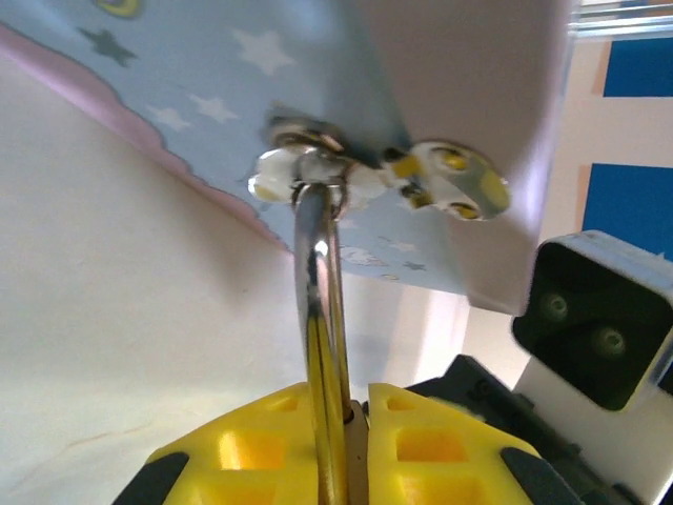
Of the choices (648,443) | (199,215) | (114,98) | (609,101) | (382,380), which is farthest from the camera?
(609,101)

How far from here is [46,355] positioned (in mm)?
73

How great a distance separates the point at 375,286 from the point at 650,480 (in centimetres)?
13.1

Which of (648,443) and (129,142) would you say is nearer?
(129,142)

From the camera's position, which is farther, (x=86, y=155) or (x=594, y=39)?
(x=594, y=39)

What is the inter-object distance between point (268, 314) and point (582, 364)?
100 mm

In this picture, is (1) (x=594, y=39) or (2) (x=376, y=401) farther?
(1) (x=594, y=39)

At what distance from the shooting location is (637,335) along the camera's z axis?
0.371ft

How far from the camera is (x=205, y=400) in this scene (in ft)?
0.37

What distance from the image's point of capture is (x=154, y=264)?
9.0cm

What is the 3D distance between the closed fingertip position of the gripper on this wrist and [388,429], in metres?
0.03

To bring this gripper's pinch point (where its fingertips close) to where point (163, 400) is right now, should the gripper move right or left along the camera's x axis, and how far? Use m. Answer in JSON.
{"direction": "left", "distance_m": 0.043}

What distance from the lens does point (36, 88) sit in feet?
0.21

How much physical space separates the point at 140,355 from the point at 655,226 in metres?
0.69

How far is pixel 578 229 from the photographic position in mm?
605

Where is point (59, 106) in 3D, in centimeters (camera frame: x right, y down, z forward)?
(-4.6, -2.4, 6.8)

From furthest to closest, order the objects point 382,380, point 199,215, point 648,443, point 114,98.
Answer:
point 382,380 > point 648,443 > point 199,215 > point 114,98

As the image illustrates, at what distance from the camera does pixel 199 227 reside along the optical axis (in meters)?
0.10

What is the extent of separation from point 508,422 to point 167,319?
117mm

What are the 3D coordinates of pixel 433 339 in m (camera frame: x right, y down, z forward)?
(0.089, 0.080, 0.379)

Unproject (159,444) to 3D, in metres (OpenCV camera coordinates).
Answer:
(-0.043, 0.047, 0.100)

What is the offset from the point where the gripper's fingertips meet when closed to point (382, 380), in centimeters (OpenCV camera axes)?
(2.7, 4.5, 16.3)

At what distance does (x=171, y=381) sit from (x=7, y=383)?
3.7 cm

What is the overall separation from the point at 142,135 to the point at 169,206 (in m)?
0.02

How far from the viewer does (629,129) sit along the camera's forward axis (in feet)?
2.01

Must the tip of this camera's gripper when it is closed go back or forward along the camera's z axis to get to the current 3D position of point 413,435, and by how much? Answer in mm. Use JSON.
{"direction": "back", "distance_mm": 24}

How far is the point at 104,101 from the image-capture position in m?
0.07
